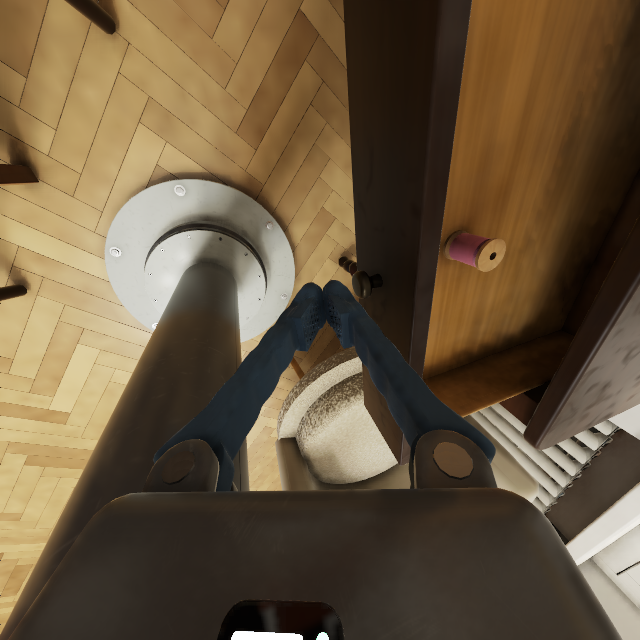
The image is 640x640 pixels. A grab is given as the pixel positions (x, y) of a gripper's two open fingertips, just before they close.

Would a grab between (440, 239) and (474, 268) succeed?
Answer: Yes

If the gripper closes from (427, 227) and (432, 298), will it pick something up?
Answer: No

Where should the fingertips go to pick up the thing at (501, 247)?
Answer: [[451, 272], [477, 220]]

